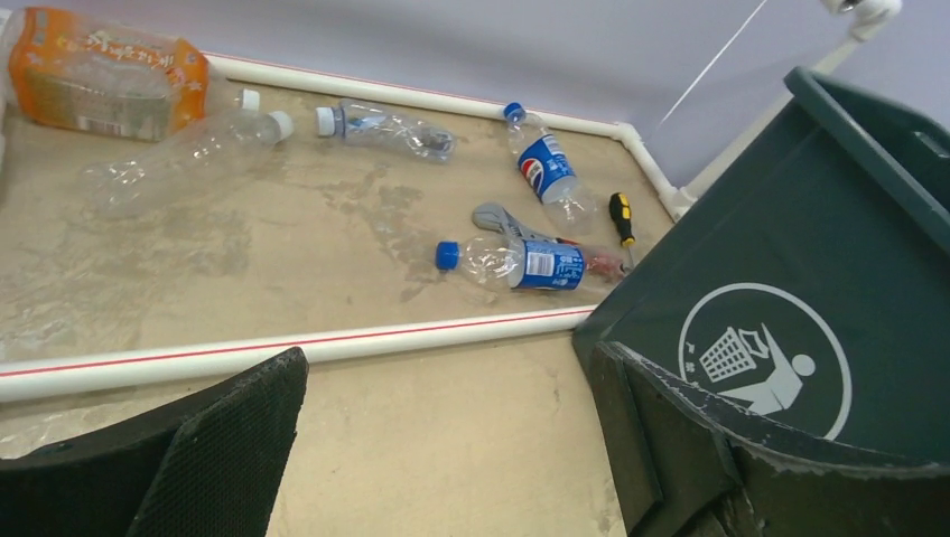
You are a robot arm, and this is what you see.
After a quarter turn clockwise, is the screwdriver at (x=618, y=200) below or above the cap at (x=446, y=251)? below
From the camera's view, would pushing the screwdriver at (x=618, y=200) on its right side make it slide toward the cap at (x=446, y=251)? yes
